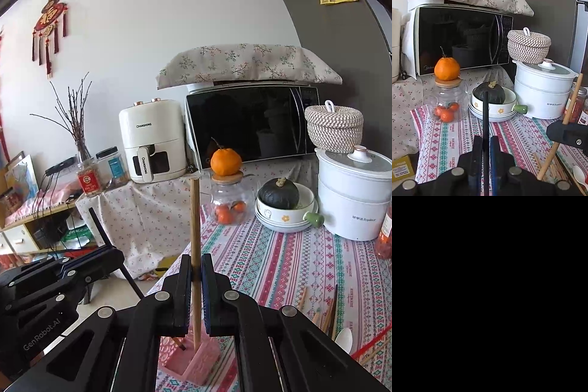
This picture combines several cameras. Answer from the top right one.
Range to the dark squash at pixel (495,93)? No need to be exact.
0.49 m.

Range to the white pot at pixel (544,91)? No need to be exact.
0.48 m.

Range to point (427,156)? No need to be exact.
0.33 m.

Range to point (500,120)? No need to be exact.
0.50 m.

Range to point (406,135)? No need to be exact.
0.58 m.

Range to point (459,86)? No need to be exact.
0.48 m.

